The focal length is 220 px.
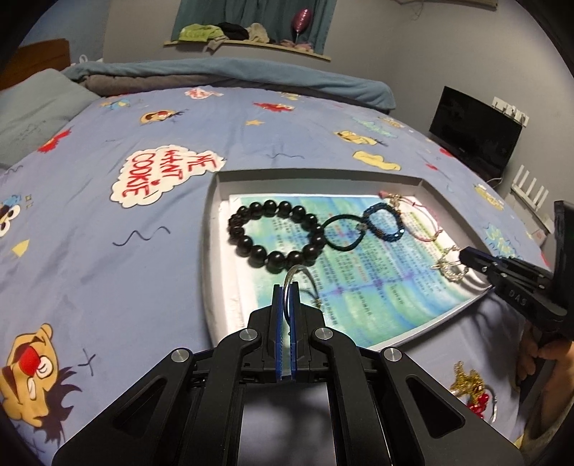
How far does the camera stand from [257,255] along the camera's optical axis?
17.0 centimetres

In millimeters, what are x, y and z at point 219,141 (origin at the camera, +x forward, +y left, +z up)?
(337, 114, 161)

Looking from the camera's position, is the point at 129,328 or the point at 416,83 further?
the point at 416,83

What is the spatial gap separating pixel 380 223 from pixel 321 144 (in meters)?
0.231

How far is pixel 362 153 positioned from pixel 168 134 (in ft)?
1.231

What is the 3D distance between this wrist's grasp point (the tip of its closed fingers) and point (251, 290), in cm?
3.7

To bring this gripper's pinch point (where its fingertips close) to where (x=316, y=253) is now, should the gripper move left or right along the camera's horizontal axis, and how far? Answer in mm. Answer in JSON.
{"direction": "right", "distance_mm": 25}

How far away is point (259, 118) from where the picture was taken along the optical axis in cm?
47.9

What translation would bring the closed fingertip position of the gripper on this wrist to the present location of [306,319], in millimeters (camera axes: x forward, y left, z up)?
(-42, -8, 0)

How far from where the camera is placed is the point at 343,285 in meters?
0.172

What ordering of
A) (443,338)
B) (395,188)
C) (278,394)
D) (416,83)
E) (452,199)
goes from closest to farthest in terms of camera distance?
(278,394) < (443,338) < (395,188) < (452,199) < (416,83)

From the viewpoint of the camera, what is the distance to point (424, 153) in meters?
0.555

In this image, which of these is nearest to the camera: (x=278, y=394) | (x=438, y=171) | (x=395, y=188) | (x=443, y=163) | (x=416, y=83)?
(x=278, y=394)

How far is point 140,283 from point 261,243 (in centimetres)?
10.7

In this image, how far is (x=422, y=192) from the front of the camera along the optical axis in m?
0.286

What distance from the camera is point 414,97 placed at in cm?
150.4

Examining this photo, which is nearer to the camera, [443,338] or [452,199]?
[443,338]

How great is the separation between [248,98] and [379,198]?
63.1cm

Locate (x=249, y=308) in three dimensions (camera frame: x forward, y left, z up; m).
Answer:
(0.145, 0.026, -0.050)

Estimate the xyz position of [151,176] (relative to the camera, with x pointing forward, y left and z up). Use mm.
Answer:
(231, 170, 76)

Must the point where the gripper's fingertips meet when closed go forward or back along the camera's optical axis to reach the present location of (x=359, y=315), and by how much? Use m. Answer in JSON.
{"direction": "forward", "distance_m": 0.022}

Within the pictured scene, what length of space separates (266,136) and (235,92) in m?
0.549

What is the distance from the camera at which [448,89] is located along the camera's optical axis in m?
1.049

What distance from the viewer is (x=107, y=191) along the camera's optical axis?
197 millimetres

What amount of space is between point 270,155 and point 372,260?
0.718 feet

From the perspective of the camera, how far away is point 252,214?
210 mm

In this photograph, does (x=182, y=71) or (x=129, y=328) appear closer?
(x=129, y=328)
